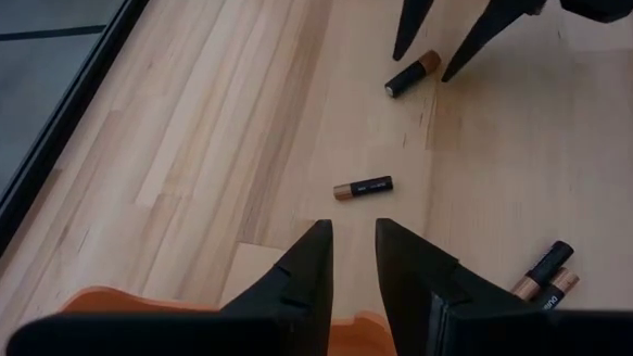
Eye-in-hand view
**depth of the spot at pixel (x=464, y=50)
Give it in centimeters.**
24.7 centimeters

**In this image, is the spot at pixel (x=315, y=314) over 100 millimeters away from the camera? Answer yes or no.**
no

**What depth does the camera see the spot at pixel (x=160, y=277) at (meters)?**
0.279 meters

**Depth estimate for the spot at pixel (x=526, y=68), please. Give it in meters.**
0.267 meters

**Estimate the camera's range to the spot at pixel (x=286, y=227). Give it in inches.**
10.5 inches

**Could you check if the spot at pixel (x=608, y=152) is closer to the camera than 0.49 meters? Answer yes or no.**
yes

